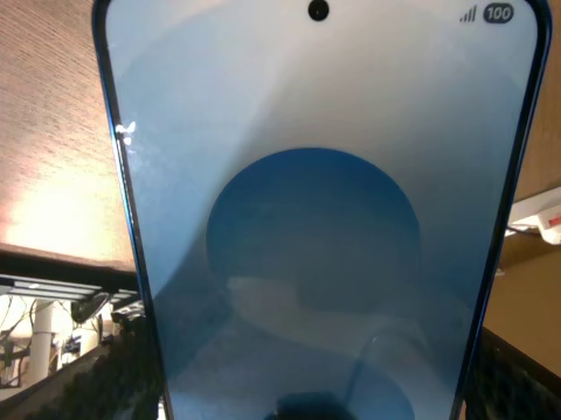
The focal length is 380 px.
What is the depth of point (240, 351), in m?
0.086
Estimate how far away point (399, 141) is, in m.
0.067
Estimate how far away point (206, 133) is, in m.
0.067
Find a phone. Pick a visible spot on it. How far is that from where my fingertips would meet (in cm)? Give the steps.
Where the fingertips would meet: pixel (314, 344), depth ≈ 9.5 cm
Phone: pixel (319, 118), depth ≈ 6.6 cm
Ahead = object depth - fingertip depth = 6.6 - 9.5 = -2.9 cm
Right of the fingertips ≈ 0.1 cm
Down from the fingertips ≈ -5.0 cm
Straight-line distance = √(ahead² + right² + down²) = √((-2.9)² + 0.1² + (-5.0)²) = 5.8 cm
